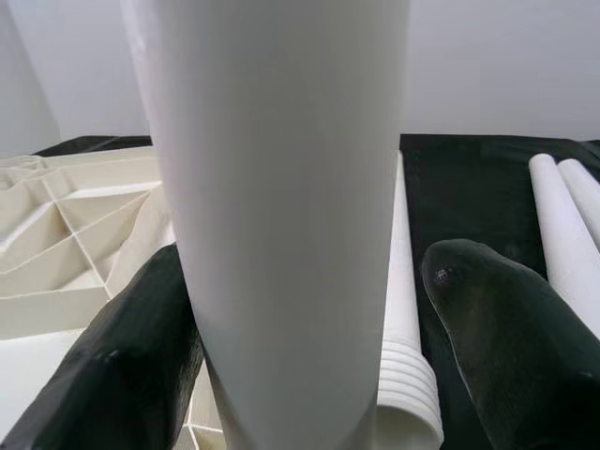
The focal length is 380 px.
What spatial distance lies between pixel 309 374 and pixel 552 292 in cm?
4.6

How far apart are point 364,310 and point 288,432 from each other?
2.7 cm

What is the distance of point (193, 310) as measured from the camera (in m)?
0.07

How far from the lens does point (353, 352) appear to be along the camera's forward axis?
0.06m

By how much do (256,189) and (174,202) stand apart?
0.048 feet

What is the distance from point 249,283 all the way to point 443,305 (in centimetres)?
5.4

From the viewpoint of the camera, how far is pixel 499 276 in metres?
0.07

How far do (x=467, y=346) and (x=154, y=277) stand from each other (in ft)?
0.21

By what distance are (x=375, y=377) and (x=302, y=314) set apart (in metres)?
0.03

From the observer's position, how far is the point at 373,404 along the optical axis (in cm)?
7.9

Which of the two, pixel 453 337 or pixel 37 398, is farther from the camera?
pixel 453 337

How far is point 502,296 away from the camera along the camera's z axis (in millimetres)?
69

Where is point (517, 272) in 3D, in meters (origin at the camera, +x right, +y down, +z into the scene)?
(0.042, 0.010, 0.072)

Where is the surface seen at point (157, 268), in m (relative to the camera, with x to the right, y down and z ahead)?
(-0.027, 0.009, 0.071)

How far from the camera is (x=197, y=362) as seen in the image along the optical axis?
69 mm

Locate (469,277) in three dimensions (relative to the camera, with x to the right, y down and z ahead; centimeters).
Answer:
(3.5, 1.2, 7.8)

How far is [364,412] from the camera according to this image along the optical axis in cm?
7.3

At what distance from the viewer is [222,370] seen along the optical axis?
2.63 inches

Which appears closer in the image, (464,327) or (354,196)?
(354,196)

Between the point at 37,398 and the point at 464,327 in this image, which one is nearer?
the point at 37,398

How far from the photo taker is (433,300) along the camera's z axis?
0.09 metres
